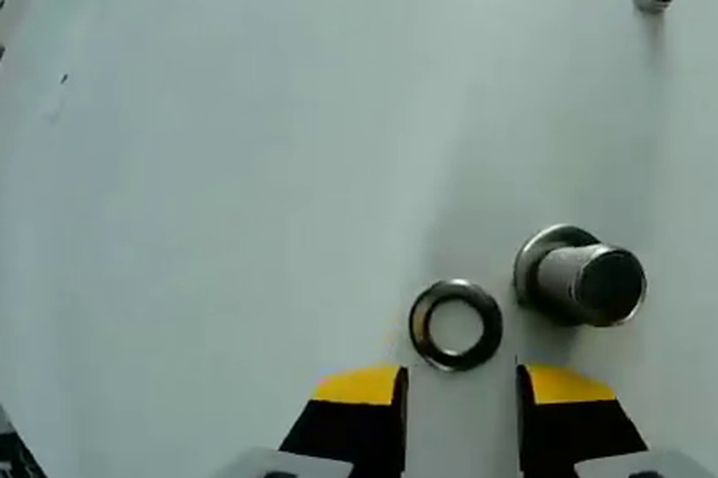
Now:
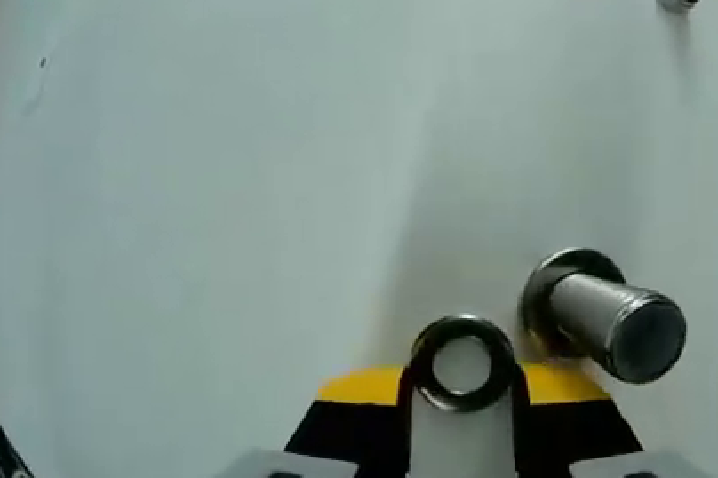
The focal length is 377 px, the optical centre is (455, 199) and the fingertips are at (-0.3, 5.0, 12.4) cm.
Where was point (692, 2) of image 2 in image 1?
[666, 2]
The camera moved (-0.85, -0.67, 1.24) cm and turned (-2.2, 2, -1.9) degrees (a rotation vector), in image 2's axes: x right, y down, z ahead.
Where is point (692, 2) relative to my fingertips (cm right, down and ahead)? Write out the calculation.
Same point in image 1: (666, 2)
Lens distortion: too large to triangulate
Depth ≈ 13.1 cm
Right of the camera ≈ 10.9 cm
Down from the camera ≈ -9.1 cm
Offset = (right, down, depth) − fingertips = (10.9, -9.1, 13.1) − (-0.3, 5.0, 12.4) = (11.2, -14.1, 0.7) cm
Between the fingers? no
